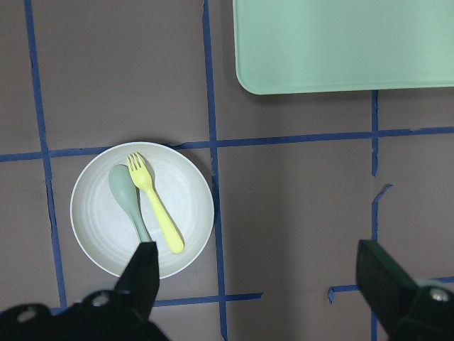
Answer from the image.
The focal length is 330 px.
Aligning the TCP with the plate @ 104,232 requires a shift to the left.
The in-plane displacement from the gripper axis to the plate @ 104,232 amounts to 0.206 metres to the left and 0.120 metres down.
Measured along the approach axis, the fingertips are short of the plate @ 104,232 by 0.305 metres.
